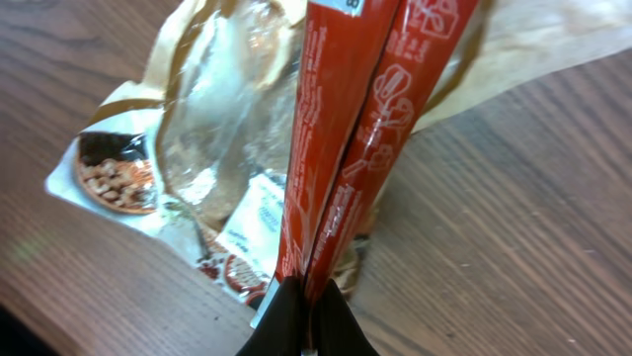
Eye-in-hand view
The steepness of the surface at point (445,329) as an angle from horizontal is 0°.
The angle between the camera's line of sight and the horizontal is 71°.
